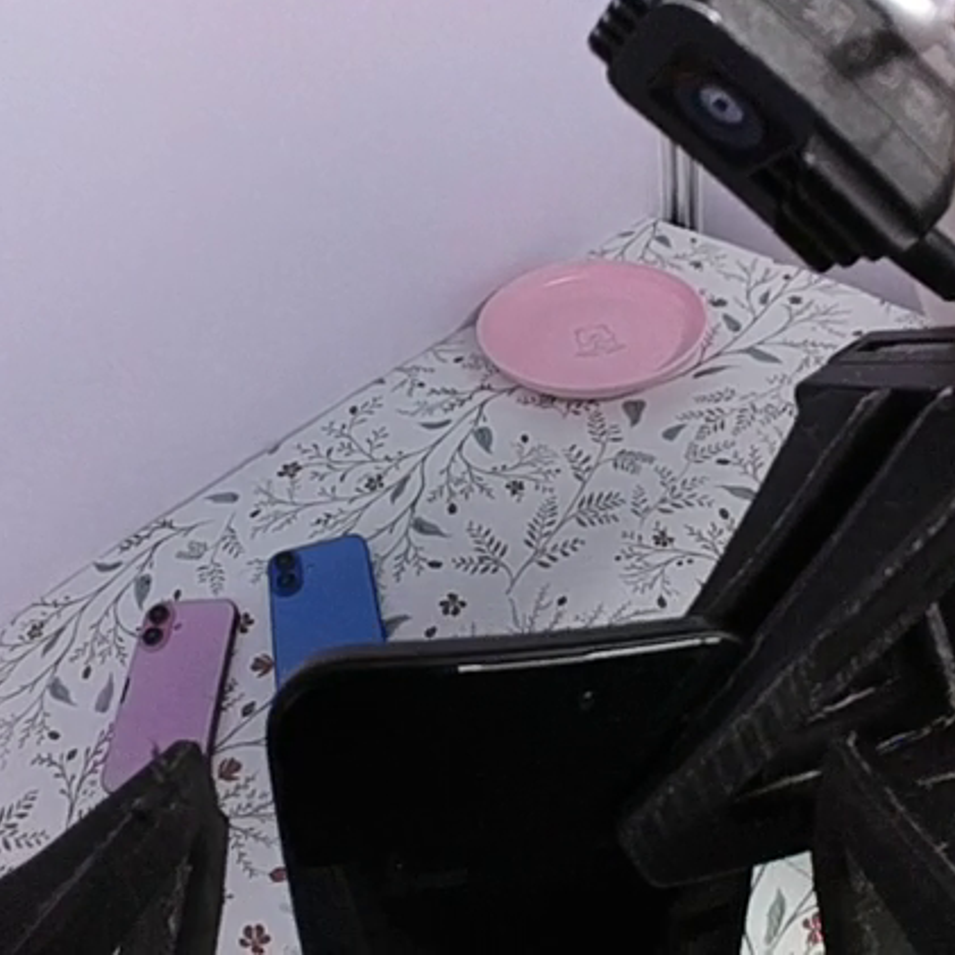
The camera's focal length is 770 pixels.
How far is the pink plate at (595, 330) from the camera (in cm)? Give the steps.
True size: about 19.6 cm
Opposite edges: (477, 330), (706, 330)
Apparent size = 706 - 477 = 229 px
Distance = focal length * true size / apparent size = 770 * 19.6 / 229 = 65.9 cm
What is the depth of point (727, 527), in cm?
49.5
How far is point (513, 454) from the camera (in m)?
0.576
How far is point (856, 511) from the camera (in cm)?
10.4
